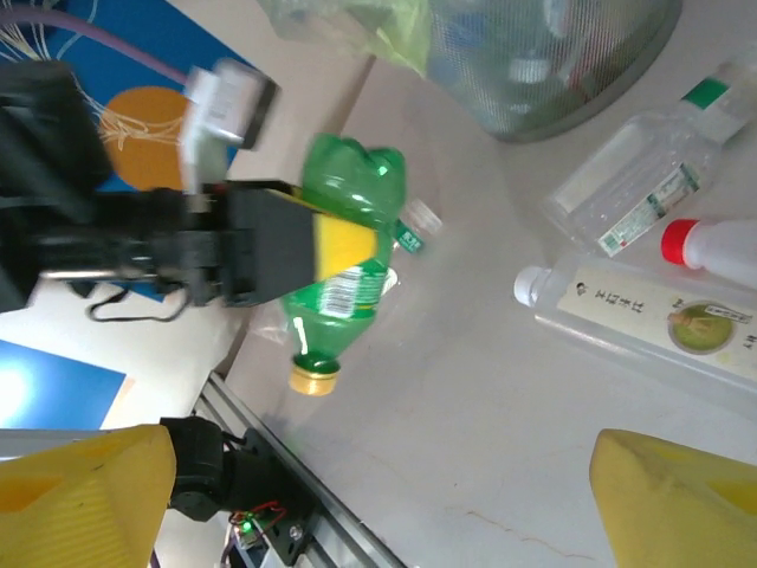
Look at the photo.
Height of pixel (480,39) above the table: 13cm.
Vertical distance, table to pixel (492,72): 10cm.
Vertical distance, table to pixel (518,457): 0cm.
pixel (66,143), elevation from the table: 33cm.
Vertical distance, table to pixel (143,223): 28cm.
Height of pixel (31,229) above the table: 32cm.
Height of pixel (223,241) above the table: 25cm.
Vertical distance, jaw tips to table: 25cm.
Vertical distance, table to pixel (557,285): 6cm.
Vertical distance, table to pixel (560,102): 3cm.
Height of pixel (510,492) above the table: 0cm.
